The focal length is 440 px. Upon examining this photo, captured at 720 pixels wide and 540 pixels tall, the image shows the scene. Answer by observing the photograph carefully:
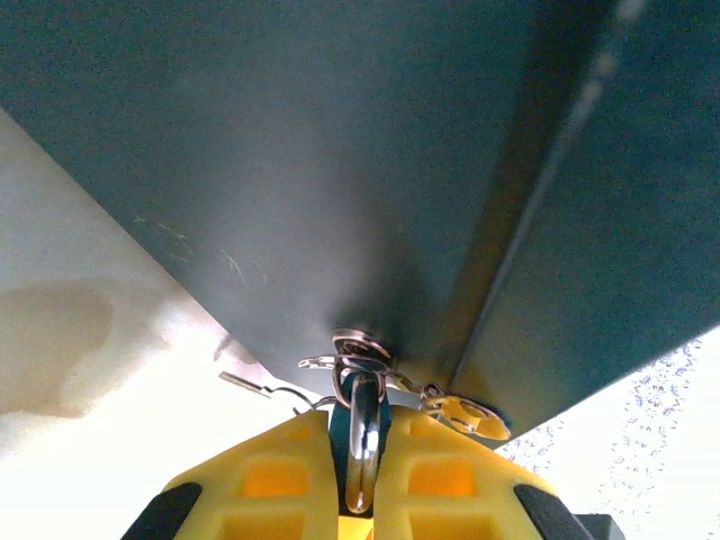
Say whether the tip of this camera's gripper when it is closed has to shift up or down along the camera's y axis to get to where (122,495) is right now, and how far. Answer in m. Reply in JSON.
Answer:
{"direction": "down", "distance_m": 0.022}

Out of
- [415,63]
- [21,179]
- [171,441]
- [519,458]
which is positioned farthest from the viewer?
[519,458]

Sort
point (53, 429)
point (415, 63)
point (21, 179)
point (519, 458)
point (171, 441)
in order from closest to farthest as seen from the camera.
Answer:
point (415, 63) → point (21, 179) → point (53, 429) → point (171, 441) → point (519, 458)

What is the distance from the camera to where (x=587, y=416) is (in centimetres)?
63.8

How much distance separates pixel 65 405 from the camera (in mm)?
84

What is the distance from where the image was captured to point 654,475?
604 mm

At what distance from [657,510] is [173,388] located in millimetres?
726

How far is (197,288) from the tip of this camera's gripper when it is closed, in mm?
46

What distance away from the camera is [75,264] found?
0.075 m

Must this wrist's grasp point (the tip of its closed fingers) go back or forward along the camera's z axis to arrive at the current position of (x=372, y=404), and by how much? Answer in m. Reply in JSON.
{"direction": "back", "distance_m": 0.020}

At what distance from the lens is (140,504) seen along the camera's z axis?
0.120 m

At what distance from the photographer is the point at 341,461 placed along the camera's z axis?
2.80 inches

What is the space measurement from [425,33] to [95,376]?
89 millimetres

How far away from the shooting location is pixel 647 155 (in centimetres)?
3.3

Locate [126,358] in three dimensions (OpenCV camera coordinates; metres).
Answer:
(-0.049, 0.018, 0.095)

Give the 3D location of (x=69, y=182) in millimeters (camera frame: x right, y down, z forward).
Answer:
(-45, -14, 69)

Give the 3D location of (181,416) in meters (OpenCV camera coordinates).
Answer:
(-0.048, 0.040, 0.124)

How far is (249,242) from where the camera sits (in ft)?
0.220

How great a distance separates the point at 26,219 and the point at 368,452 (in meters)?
0.062

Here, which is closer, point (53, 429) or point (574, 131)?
point (574, 131)

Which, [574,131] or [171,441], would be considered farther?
[171,441]

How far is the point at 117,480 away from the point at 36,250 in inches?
2.63

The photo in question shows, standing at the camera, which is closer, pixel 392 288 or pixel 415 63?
pixel 415 63

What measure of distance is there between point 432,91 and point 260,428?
0.573 ft

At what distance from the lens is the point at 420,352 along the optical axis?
0.079 m

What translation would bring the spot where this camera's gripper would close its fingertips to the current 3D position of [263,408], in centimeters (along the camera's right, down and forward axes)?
(-3.7, 2.1, 8.7)
